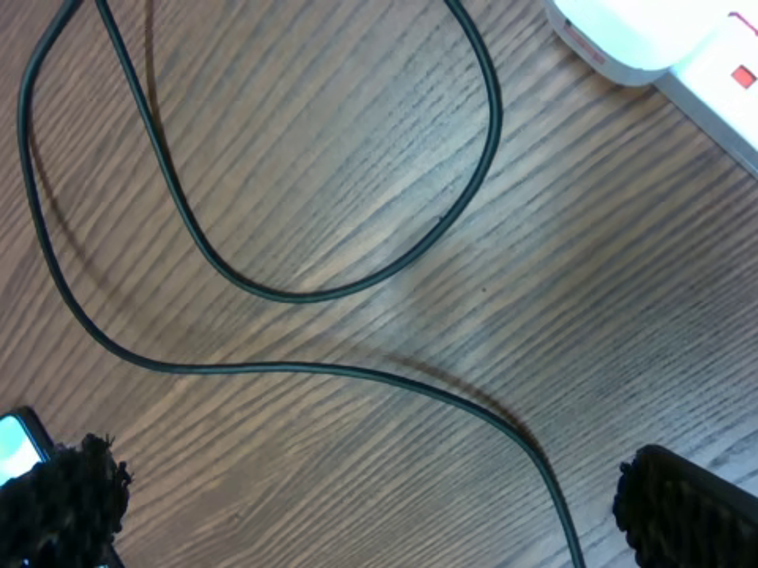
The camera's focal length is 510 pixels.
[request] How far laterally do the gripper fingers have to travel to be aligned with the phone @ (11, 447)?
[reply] 220 mm to the left
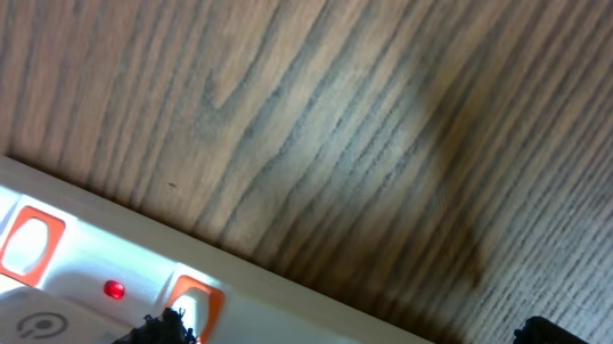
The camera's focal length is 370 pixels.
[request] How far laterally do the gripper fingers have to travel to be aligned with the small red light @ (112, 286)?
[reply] 74 mm to the left
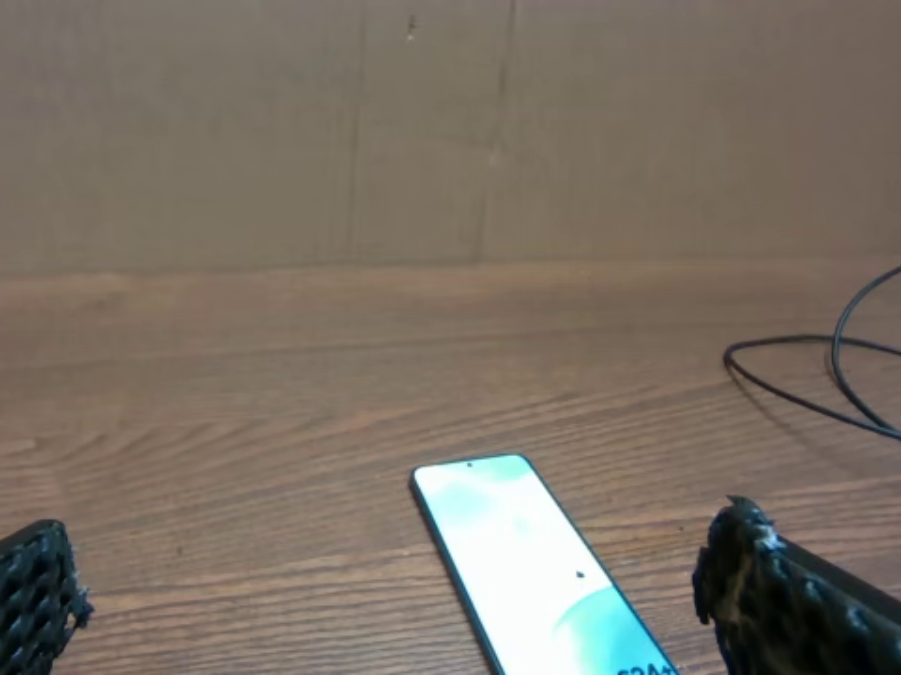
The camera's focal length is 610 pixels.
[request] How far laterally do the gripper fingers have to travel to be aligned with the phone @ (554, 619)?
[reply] 85 mm to the right
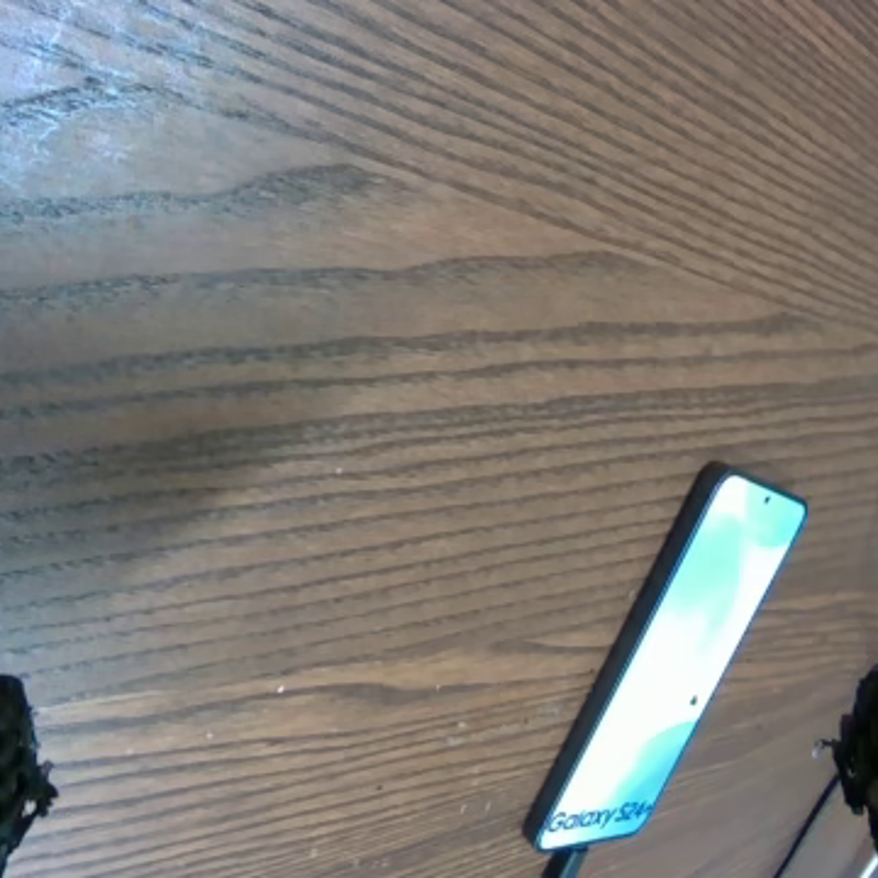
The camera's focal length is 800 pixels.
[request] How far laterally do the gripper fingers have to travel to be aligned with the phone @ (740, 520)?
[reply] 113 mm to the right
